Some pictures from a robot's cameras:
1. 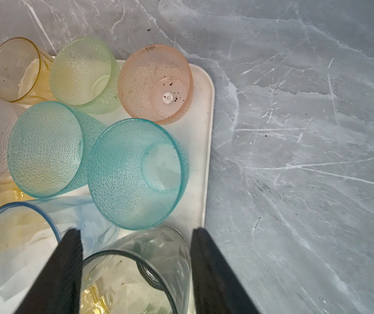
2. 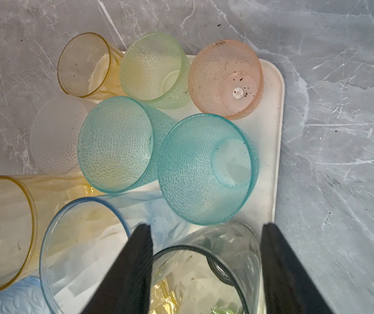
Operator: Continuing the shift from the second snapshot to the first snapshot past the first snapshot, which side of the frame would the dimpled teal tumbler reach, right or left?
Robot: left
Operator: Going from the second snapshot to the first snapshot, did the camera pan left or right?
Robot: right
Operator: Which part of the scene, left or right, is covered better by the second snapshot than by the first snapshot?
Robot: left
